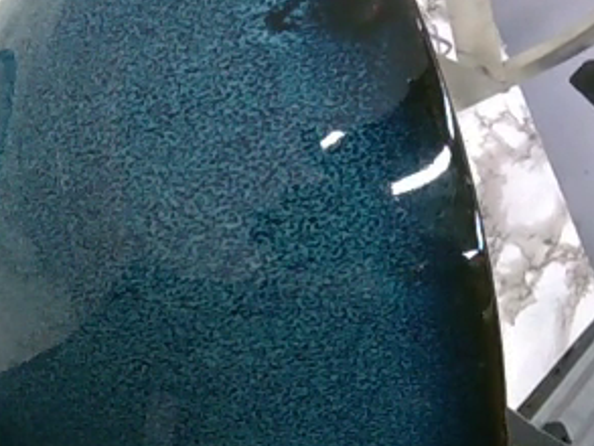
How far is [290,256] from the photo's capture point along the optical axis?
0.085 m

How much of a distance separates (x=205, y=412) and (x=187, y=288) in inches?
0.57

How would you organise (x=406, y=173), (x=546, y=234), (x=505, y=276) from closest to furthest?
1. (x=406, y=173)
2. (x=505, y=276)
3. (x=546, y=234)

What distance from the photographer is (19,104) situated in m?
0.096

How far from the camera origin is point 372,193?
0.277ft

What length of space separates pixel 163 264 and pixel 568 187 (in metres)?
0.695

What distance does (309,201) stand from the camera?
0.277 ft

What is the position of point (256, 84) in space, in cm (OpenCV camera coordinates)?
(-0.4, -1.5, 8.7)

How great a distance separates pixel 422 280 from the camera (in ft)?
0.279

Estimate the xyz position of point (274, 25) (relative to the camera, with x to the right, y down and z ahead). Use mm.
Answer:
(-3, -21, 88)

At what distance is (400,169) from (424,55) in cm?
1.3

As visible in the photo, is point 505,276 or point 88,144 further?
point 505,276

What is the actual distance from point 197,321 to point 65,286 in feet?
0.056

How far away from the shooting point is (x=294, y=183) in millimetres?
85

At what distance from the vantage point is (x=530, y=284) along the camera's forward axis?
0.619 meters

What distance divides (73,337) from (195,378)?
16 mm

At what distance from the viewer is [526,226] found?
0.637 metres

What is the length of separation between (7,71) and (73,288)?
0.099ft

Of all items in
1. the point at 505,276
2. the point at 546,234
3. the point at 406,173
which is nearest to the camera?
the point at 406,173

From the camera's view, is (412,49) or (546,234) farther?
(546,234)

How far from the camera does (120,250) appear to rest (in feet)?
0.288

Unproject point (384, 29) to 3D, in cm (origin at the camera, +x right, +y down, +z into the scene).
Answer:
(0.9, -2.1, 8.8)
